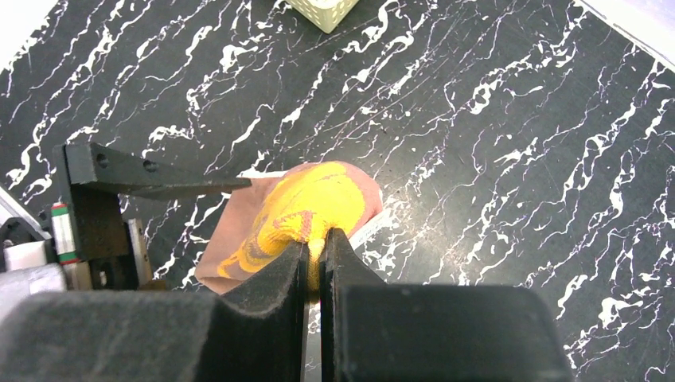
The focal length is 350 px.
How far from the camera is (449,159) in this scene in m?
0.456

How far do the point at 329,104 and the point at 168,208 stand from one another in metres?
0.267

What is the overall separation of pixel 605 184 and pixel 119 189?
53.2 cm

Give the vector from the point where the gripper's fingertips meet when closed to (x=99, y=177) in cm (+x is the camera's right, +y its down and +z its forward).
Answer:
(-11.6, -2.6, 2.9)

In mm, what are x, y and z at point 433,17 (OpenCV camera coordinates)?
(129, -240, 464)

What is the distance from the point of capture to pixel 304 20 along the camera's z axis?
0.475 metres

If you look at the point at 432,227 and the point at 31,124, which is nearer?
the point at 432,227

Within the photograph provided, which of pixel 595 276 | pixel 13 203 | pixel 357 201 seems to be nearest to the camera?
pixel 357 201

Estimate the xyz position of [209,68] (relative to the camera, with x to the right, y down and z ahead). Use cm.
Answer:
(-18.0, -17.7, 48.2)

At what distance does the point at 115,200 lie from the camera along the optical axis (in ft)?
0.703

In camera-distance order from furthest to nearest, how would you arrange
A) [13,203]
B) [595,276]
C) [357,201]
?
[13,203] → [595,276] → [357,201]

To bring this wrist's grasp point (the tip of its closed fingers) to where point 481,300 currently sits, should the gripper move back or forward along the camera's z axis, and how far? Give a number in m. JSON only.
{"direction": "back", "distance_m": 0.116}

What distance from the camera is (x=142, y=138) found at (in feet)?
1.595

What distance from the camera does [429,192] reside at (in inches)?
17.97

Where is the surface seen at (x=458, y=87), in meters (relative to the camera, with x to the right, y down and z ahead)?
(0.160, -0.142, 0.458)

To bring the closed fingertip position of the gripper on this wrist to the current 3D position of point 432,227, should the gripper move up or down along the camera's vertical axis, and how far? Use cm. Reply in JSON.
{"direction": "down", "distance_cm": 2.6}

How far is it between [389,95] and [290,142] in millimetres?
147

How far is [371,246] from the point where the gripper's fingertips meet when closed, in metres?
0.318

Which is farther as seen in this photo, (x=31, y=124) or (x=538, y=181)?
(x=31, y=124)

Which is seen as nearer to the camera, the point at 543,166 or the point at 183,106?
the point at 543,166

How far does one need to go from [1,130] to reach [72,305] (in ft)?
2.203

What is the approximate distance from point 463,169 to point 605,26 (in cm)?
26.3

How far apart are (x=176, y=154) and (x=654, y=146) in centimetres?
63.6

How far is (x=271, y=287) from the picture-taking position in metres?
0.081

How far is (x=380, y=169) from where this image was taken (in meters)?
0.462

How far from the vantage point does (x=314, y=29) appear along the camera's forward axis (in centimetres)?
47.4

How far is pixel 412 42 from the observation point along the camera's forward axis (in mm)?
464
